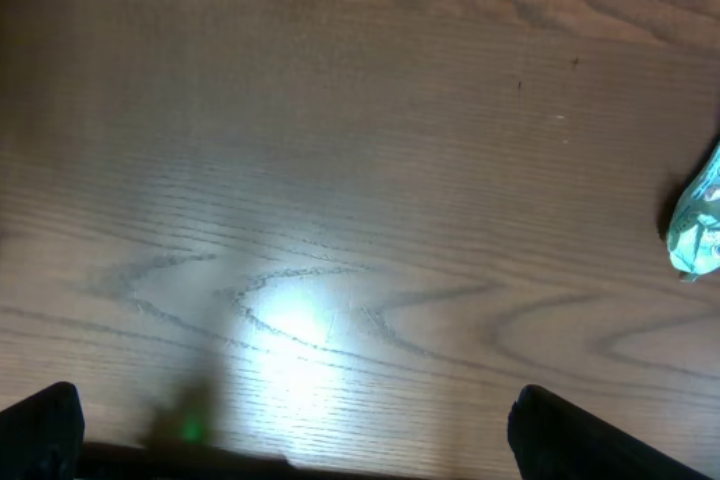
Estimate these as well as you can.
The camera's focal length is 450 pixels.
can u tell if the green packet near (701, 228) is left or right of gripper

right

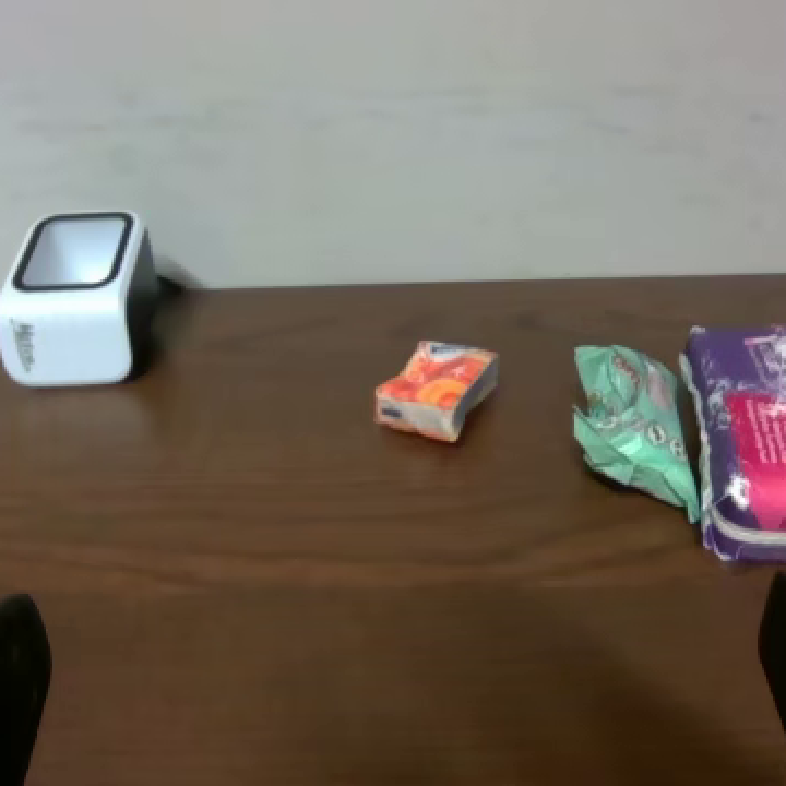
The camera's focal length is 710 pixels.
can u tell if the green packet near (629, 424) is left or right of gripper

right

